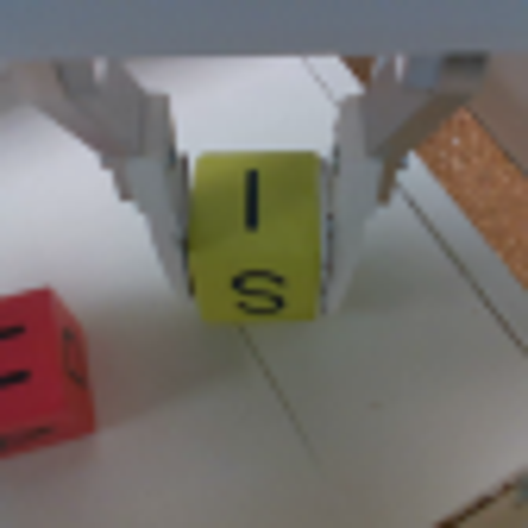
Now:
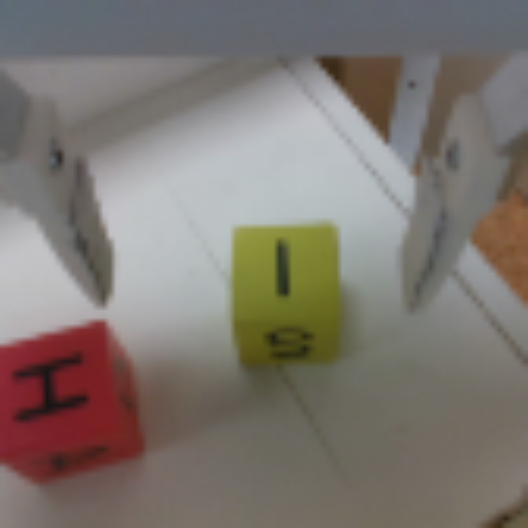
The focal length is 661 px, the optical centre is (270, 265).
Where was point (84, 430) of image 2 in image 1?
[26, 411]
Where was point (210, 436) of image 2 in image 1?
[169, 412]
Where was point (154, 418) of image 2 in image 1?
[106, 391]
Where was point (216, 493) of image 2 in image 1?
[175, 473]
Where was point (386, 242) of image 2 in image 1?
hidden
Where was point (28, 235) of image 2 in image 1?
out of view
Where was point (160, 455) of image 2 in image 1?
[113, 433]
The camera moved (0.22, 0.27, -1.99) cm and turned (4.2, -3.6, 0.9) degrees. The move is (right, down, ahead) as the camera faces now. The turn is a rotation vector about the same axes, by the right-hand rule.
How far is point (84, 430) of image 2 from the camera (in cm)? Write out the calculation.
In image 1: (26, 411)
Lens distortion: small
Corrected for the turn = (26, 411) rotated by (-4.2, 3.6, -0.9) degrees = (71, 463)
Parallax in y = 463 - 430 = 33 px
Pixels from centre = 463 - 265 = 198 px
Depth = (focal length × move down - pixels from centre × move ahead) / parallax = (661 × 0.27 - 198 × (-1.99)) / 33 = (178.47 - (-394.02)) / 33 = 572.49 / 33 = 17.3 cm
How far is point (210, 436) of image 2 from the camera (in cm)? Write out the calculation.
In image 1: (169, 412)
Lens distortion: small
Corrected for the turn = (169, 412) rotated by (-4.2, 3.6, -0.9) degrees = (212, 464)
Parallax in y = 464 - 436 = 28 px
Pixels from centre = 464 - 265 = 199 px
Depth = (focal length × move down - pixels from centre × move ahead) / parallax = (661 × 0.27 - 199 × (-1.99)) / 28 = (178.47 - (-396.01)) / 28 = 574.48 / 28 = 20.5 cm
